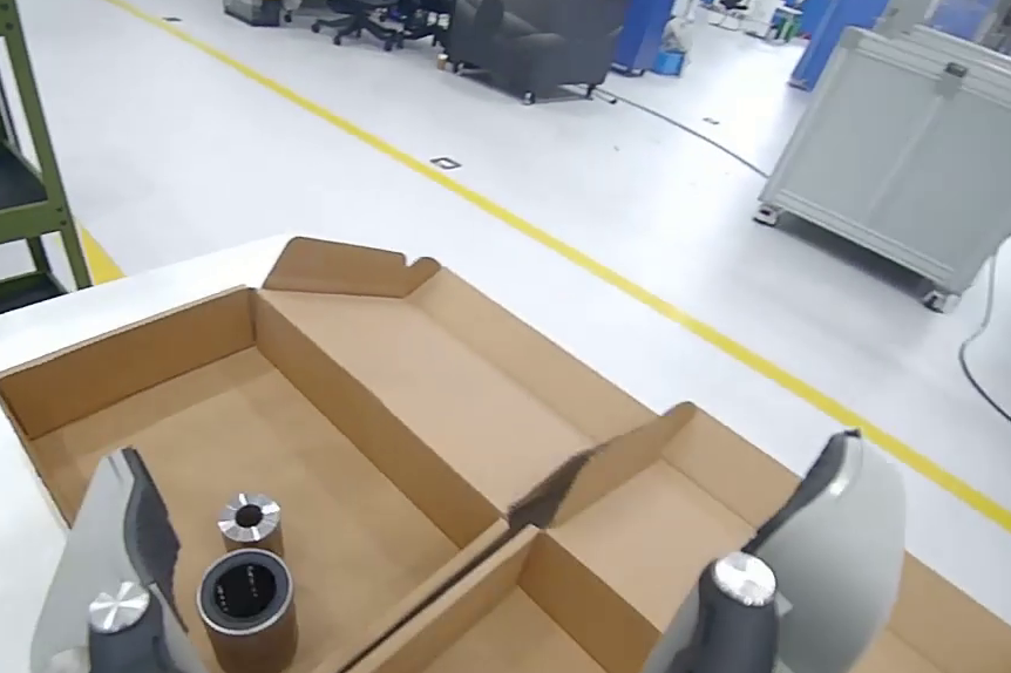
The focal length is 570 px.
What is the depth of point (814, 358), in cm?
173.4
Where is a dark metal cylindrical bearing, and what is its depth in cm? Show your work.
Position in the image: (246, 596)
Edges: (202, 618), (294, 611)
Size in the image = sqrt((294 - 202)^2 + (618 - 611)^2) = 92 px
Real size: about 4.8 cm
Distance = focal length * real size / size in the image = 570 * 4.8 / 92 = 29.7 cm
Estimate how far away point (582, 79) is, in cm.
324.3
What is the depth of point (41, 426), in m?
0.432
